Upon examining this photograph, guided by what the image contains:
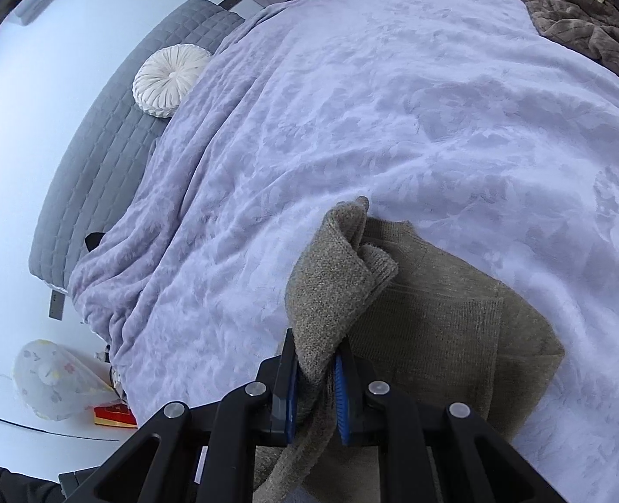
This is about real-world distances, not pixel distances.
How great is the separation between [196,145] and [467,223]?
707 millimetres

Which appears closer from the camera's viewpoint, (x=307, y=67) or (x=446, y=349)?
(x=446, y=349)

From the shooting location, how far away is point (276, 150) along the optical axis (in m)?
0.465

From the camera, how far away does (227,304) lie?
1.314 feet

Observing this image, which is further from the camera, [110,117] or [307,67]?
[110,117]

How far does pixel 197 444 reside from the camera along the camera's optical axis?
0.060m

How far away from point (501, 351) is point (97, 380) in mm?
1724

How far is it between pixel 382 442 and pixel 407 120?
0.351 metres

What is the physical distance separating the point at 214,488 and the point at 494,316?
21.8cm

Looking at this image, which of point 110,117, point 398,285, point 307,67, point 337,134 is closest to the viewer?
point 398,285

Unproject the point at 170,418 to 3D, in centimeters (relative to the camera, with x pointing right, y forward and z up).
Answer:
(-4.1, 5.9, -4.8)

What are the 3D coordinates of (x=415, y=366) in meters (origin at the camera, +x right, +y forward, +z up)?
(0.092, 0.202, -0.098)

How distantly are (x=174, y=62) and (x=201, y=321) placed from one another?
1.059 m

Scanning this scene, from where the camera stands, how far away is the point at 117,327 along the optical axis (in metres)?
0.630

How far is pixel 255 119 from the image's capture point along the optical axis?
0.566 metres

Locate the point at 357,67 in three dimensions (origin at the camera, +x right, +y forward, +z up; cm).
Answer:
(8.9, 41.7, 35.3)

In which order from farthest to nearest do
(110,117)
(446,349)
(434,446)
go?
(110,117)
(446,349)
(434,446)

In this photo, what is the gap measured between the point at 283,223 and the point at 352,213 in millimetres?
238

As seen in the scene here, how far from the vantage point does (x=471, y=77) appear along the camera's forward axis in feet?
0.781

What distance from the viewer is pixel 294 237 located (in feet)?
1.158

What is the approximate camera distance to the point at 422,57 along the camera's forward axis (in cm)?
31.6

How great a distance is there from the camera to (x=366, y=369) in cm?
8.8

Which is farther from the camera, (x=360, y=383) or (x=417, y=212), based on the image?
(x=417, y=212)
